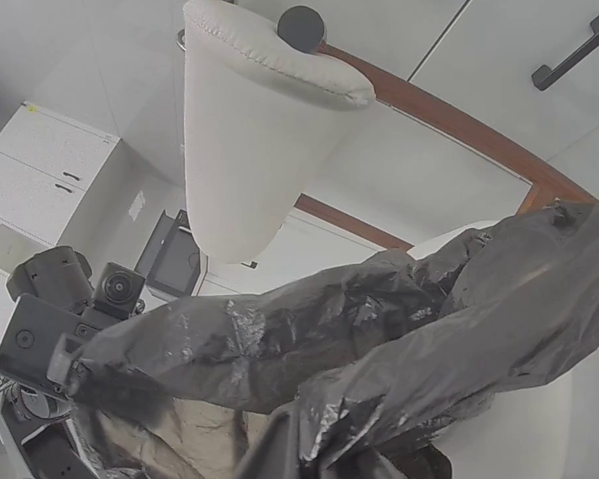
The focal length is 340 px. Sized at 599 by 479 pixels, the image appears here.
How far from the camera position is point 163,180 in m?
2.09

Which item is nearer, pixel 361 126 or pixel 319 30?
pixel 319 30

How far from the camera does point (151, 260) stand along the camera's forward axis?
1605 millimetres

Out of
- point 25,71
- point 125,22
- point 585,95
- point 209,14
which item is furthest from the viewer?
point 25,71

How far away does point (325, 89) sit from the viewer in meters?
0.17

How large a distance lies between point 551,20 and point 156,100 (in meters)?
1.49

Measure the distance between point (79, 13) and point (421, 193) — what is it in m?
1.37

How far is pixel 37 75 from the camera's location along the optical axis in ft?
4.54

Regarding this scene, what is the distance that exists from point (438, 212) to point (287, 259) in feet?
1.77

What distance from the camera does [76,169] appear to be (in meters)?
1.61

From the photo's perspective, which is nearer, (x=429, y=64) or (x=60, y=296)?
(x=60, y=296)

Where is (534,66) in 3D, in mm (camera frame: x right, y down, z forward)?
(239, -173, 277)

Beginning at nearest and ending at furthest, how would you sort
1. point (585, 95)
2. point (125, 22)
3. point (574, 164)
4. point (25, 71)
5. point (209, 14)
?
point (209, 14), point (585, 95), point (574, 164), point (125, 22), point (25, 71)

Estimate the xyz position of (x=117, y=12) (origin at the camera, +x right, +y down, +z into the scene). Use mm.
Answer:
(-645, -791, 965)

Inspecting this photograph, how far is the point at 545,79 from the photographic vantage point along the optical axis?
0.27m

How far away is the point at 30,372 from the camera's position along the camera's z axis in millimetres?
153

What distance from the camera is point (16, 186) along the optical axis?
1.49m

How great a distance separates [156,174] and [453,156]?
1.97 m

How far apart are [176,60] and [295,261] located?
855 millimetres

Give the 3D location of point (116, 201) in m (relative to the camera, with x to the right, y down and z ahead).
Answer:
(-1.157, -0.233, 1.985)

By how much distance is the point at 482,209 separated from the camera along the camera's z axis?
514 mm

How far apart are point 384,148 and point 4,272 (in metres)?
1.86

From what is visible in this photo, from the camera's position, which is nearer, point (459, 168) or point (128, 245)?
point (459, 168)
